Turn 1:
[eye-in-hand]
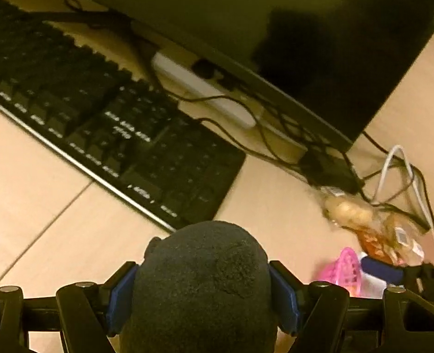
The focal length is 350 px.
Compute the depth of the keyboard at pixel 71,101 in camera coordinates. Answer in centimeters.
~27.2 cm
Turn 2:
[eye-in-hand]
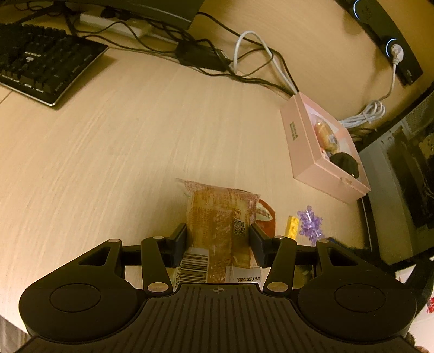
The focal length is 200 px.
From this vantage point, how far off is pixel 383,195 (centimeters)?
~37.8 cm
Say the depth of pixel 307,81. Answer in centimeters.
~39.6 cm
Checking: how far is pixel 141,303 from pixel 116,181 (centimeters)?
~14.9 cm
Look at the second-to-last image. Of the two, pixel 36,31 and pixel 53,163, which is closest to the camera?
Pixel 53,163
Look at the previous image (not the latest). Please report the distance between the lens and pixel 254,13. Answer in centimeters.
~32.4 cm
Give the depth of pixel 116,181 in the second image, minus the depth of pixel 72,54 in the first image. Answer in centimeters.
-12.8 cm
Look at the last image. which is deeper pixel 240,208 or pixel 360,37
Pixel 360,37
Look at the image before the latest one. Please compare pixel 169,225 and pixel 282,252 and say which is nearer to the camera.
Pixel 169,225
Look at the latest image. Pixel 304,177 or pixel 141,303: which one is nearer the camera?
Pixel 141,303
